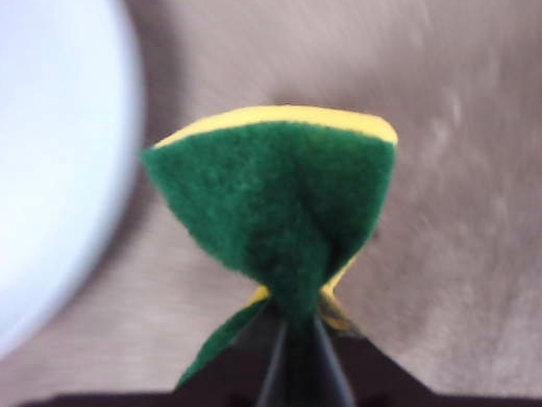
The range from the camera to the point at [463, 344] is 18 cm.
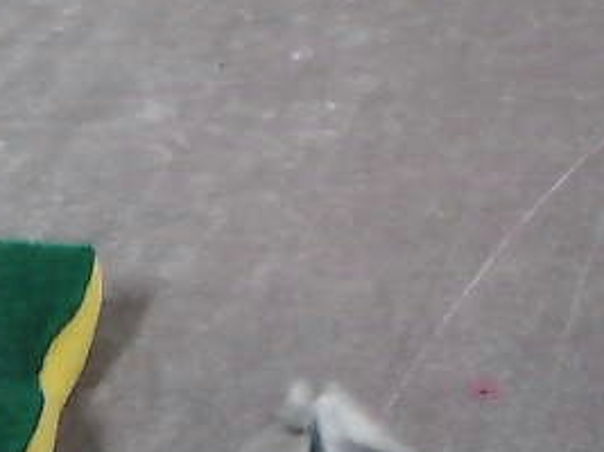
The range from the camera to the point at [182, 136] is 46 cm.
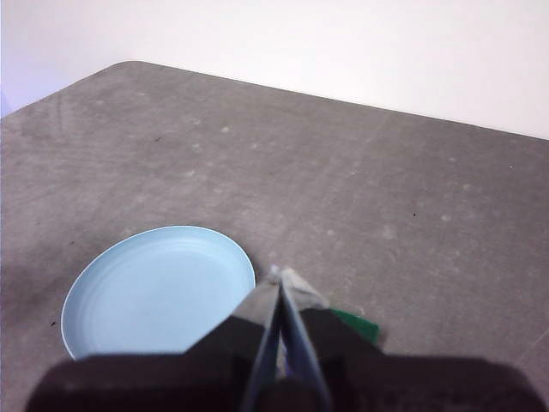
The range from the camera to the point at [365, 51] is 73 cm.
